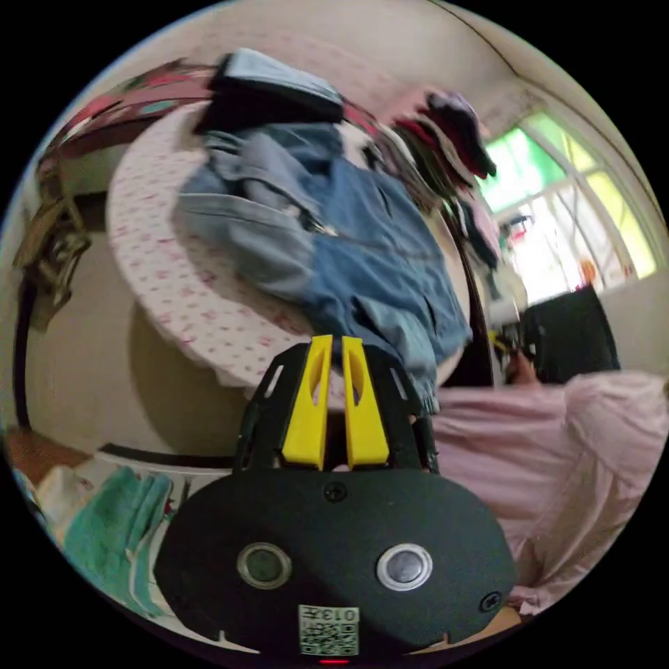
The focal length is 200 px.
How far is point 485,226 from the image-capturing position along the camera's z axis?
30.02 inches

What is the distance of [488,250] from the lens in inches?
31.69

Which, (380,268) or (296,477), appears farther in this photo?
(380,268)

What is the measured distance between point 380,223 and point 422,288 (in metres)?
0.204

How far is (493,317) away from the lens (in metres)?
0.836

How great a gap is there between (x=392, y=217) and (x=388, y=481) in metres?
0.622

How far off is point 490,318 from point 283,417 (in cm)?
114.8

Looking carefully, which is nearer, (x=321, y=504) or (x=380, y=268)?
(x=321, y=504)

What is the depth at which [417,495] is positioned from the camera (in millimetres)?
43

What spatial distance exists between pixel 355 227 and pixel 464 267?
2.553 feet

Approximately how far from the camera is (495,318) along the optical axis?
32.39 inches

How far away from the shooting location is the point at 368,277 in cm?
36.8

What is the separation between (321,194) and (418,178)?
1.554 ft

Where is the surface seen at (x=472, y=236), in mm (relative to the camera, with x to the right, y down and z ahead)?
(684, -521, 772)

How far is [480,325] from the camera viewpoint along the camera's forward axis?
77.9cm

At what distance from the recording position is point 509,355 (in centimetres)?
78.4

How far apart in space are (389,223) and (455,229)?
2.324 feet

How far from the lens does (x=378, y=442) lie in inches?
2.58

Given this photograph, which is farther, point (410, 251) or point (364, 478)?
point (410, 251)

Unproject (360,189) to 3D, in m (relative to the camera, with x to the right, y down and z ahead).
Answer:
(0.063, -0.398, 0.428)

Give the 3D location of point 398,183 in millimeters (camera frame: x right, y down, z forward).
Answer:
(206, -522, 516)
